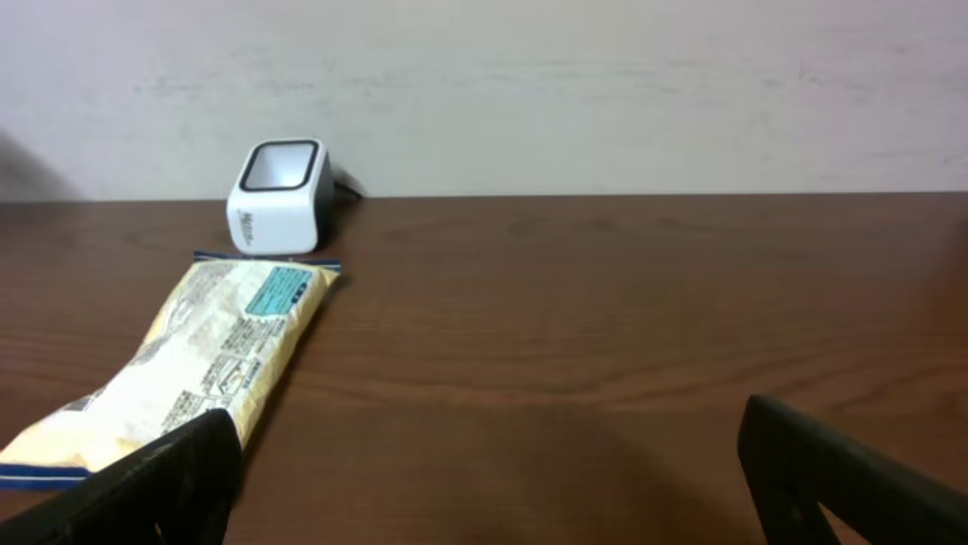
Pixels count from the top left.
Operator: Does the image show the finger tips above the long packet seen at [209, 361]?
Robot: No.
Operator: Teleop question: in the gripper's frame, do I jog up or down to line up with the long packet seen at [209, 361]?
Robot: Down.
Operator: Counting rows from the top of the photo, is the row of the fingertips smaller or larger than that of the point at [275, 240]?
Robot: Larger.
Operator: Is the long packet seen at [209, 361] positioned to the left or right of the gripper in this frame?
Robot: Left.
